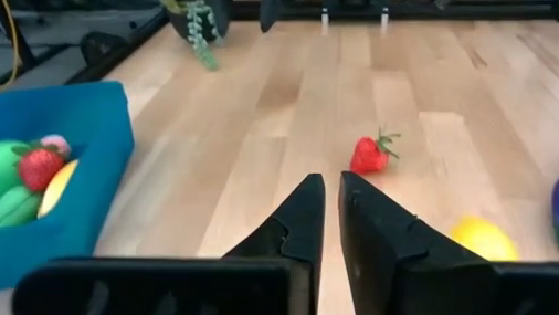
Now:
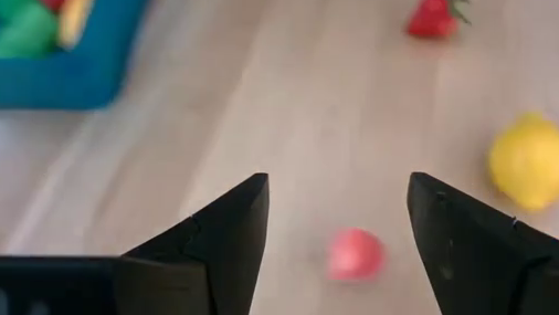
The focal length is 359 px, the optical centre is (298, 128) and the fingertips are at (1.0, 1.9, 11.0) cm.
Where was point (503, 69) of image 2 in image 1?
[436, 187]
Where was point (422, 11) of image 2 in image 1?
[357, 152]
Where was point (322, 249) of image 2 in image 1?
out of view
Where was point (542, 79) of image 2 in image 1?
[472, 190]
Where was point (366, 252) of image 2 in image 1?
out of view
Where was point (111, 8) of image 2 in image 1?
[89, 177]
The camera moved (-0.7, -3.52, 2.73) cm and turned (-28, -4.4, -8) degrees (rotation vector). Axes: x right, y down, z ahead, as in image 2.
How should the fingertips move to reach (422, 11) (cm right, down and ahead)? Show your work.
Match in image 1: (357, 152)
Lens distortion: small
Corrected for the turn = (357, 152) rotated by (28, 4.4, 8) degrees = (402, -22)
Disparity in y = -22 - 11 = -33 px
Pixels from centre = -22 - 128 = -150 px
Depth = (focal length · move down - pixels from centre · move ahead) / disparity = (359 · (-3.52) - (-150) · 2.73) / (-33) = (-1263.68 - (-409.5)) / (-33) = -854.18 / (-33) = 25.9 cm
Right of the camera = (x - centre x) · depth / focal length = (422 - 298) · 25.9 / 359 = 8.9 cm
Down from the camera = (y - centre y) · depth / focal length = (11 - 128) · 25.9 / 359 = -8.4 cm
Offset = (right, down, depth) - fingertips = (8.9, -8.4, 25.9) - (1.0, 1.9, 11.0) = (7.9, -10.3, 14.9) cm
Is that point where the fingertips would close? no
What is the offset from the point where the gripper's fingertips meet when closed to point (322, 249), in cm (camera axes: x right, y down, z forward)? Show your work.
Match in image 1: out of view, so can't triangulate
Depth ≈ 20.8 cm
Right of the camera = (x - centre x) · depth / focal length = (322 - 298) · 20.8 / 359 = 1.4 cm
Down from the camera = (y - centre y) · depth / focal length = (249 - 128) · 20.8 / 359 = 7.0 cm
Offset = (right, down, depth) - fingertips = (1.4, 7.0, 20.8) - (1.0, 1.9, 11.0) = (0.4, 5.1, 9.8) cm
Is that point where the fingertips would close? no
